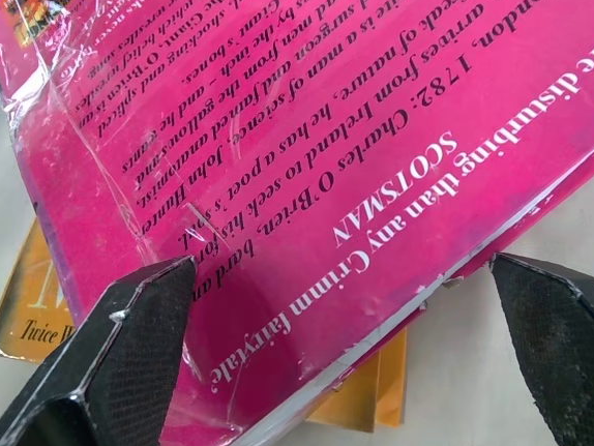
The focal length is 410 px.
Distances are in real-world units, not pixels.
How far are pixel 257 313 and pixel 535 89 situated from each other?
87 millimetres

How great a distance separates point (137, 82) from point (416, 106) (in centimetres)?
9.4

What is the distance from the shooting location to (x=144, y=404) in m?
0.071

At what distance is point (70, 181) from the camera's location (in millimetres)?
126

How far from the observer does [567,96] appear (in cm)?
9.5

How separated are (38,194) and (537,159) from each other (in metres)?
0.141

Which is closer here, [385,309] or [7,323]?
[385,309]

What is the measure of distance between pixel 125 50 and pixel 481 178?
0.414 ft

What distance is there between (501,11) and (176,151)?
0.317 feet

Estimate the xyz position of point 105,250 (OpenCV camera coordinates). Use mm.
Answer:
(-53, 8, 114)

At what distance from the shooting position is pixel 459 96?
98mm

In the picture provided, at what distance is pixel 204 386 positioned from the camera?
98 mm

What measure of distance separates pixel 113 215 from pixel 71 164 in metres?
0.027

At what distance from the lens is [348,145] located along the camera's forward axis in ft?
0.341

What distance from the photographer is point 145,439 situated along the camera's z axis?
7.1 cm

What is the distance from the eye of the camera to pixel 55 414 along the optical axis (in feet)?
0.183

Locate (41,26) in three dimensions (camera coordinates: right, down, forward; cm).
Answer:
(-10.2, -7.9, 16.5)

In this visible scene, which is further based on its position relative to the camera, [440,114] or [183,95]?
[183,95]

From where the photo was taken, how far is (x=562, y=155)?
0.091 meters

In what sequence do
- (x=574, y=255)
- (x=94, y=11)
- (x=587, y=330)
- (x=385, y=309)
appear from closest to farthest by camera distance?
1. (x=587, y=330)
2. (x=385, y=309)
3. (x=574, y=255)
4. (x=94, y=11)

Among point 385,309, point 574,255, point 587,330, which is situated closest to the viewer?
point 587,330

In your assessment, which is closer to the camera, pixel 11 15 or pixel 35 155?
pixel 35 155

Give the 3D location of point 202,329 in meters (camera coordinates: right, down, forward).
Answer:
(-0.024, 0.028, 0.106)
